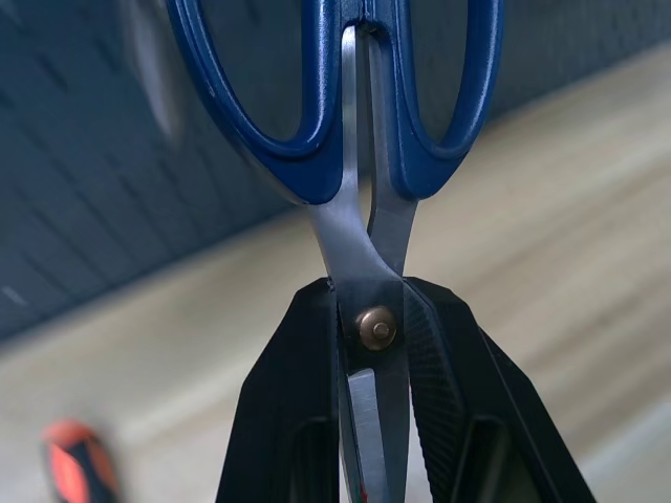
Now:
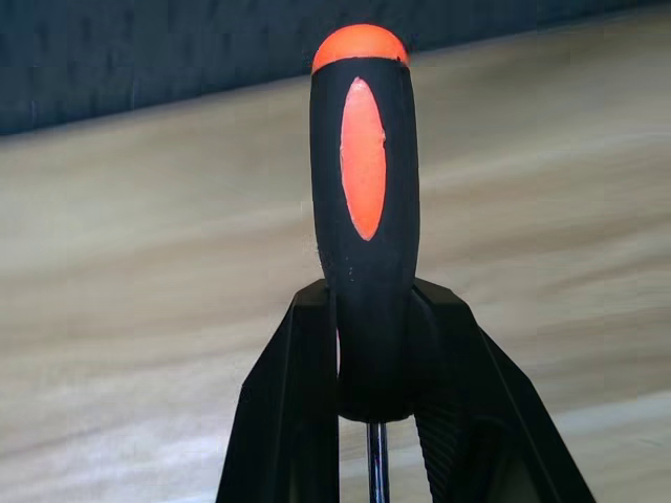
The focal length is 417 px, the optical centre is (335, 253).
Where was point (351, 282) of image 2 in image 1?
moved
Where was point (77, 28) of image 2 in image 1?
out of view
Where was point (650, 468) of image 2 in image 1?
out of view
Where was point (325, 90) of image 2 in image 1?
moved
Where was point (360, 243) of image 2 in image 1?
moved
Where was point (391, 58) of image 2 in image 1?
moved
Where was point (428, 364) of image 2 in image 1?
on the gripper
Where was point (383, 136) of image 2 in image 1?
out of view
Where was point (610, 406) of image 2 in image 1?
out of view
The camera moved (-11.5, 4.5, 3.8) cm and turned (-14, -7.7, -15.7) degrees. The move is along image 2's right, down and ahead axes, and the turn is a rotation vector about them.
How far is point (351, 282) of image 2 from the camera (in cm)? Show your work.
Same point in image 1: it moved, so can't triangulate
Estimated depth: about 8.4 cm
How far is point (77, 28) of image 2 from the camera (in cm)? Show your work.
Same point in image 1: out of view, so can't triangulate
Estimated depth: about 25.5 cm
